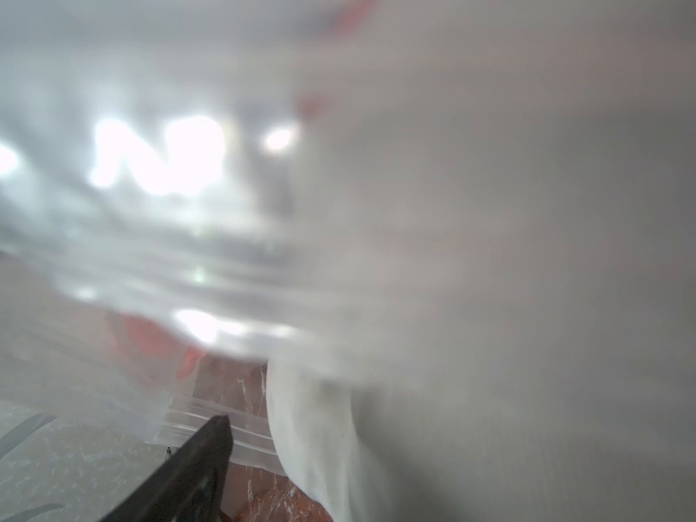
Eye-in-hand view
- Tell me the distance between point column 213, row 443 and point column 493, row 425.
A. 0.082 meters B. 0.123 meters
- A
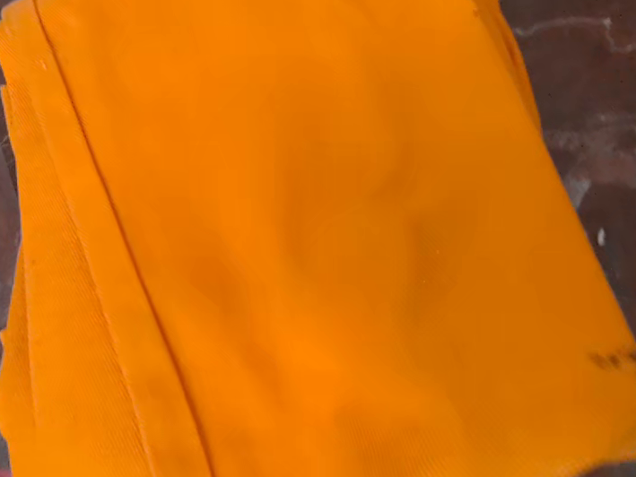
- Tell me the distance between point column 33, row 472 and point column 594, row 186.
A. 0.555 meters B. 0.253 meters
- B
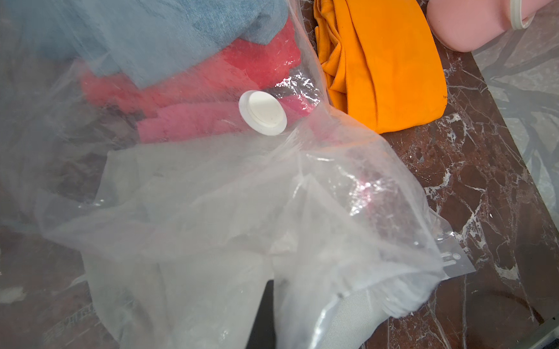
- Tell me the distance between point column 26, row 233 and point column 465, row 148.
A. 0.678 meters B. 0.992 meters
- A
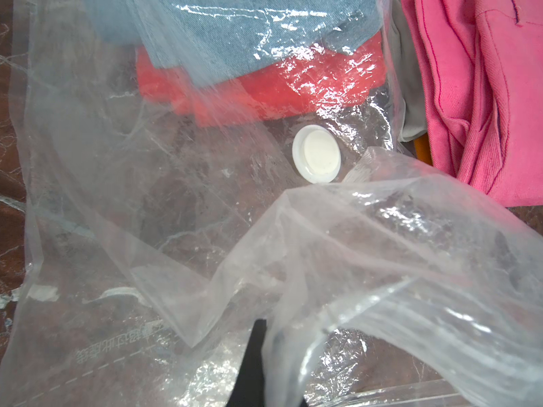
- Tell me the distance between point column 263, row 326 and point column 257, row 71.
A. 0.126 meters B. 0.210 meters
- B
